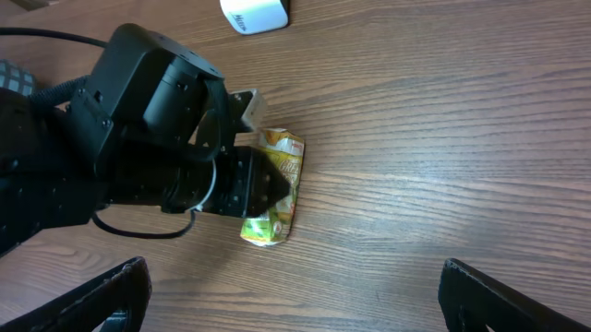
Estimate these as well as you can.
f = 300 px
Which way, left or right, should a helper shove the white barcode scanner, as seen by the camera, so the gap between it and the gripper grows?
left
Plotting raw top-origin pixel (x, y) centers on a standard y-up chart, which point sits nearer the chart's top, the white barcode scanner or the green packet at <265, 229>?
the green packet
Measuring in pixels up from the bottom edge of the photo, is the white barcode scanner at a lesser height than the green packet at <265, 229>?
no
